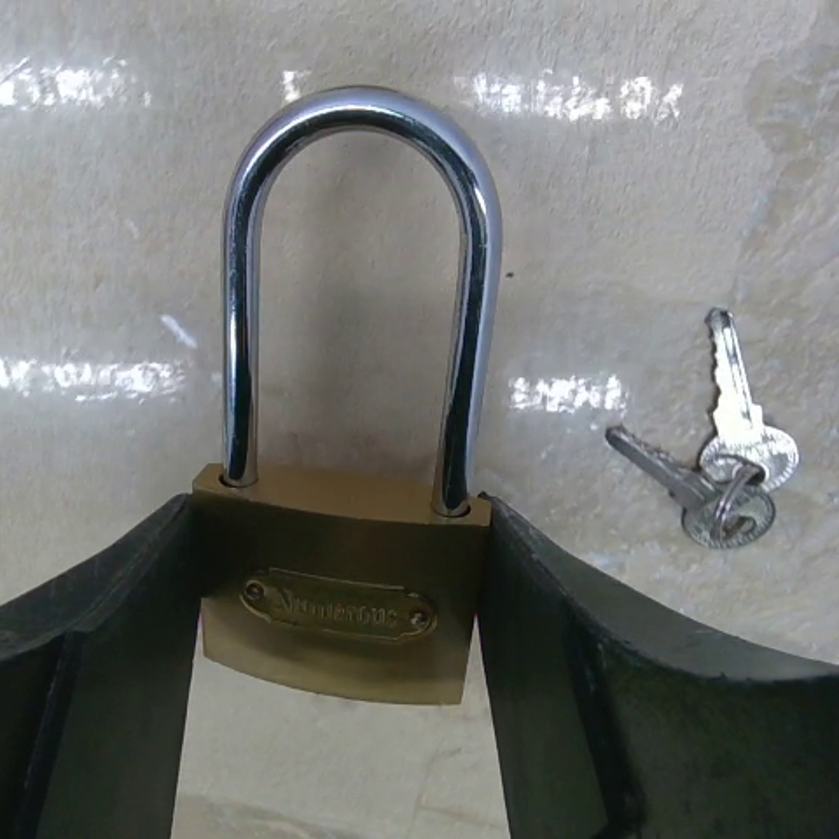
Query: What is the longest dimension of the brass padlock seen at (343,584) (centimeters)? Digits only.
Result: 10.7
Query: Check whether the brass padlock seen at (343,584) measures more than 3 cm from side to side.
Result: Yes
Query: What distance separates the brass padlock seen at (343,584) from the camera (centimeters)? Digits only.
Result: 12.6
